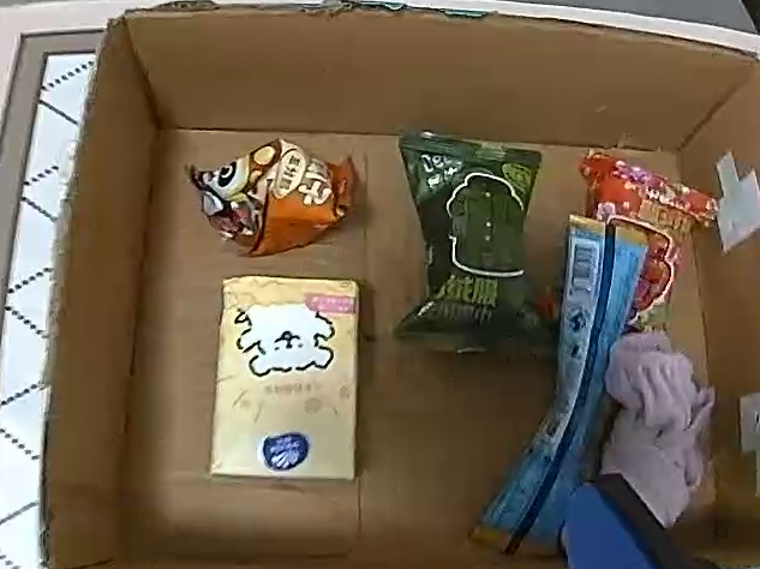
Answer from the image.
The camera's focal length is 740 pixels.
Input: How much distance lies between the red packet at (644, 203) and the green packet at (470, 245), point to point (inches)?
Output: 4.4 inches
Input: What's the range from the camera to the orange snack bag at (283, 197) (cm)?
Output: 35.1 centimetres
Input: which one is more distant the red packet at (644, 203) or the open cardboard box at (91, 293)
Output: the red packet
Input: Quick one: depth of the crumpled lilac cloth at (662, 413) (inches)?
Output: 11.8 inches
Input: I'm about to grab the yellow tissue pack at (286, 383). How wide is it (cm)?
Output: 6.4 centimetres
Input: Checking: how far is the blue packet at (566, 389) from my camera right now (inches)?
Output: 13.0 inches
